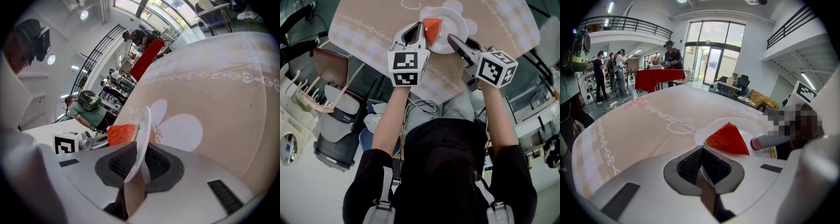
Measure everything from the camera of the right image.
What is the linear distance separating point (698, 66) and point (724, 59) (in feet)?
5.42

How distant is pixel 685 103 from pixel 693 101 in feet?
0.12

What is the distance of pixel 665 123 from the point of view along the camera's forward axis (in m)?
0.15

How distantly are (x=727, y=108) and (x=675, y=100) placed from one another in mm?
216

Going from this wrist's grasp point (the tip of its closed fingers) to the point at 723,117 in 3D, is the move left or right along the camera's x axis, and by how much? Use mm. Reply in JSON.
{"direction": "right", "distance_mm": 68}

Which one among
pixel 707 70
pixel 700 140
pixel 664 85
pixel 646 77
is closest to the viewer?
pixel 700 140

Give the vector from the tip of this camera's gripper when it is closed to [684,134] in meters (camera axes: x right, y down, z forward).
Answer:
(-0.042, -0.008, 0.025)

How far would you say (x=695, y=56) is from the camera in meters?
3.36

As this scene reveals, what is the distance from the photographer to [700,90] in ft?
1.28

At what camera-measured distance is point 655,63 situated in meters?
0.92

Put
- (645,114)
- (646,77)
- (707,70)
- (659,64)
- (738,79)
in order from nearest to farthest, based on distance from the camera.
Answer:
(645,114) → (646,77) → (659,64) → (738,79) → (707,70)

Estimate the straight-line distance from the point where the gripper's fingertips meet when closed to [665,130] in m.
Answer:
0.09

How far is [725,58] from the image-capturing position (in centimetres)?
291.7

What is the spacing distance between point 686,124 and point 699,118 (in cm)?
4.2

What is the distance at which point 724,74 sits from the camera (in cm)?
343.1

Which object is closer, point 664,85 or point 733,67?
point 664,85

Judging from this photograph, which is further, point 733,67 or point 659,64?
point 733,67

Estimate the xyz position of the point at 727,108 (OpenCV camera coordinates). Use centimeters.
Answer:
(11.2, -2.4, 27.1)

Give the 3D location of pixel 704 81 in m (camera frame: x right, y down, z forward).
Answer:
(0.228, -2.040, 3.984)

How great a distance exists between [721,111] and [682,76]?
4.535 feet

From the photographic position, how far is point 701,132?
14.8 centimetres

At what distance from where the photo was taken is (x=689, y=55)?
3391mm

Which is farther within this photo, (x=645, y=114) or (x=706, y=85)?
(x=706, y=85)

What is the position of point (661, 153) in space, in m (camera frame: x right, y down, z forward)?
(-0.066, 0.069, 0.093)

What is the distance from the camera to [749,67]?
2527mm

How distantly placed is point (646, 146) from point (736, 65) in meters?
4.20
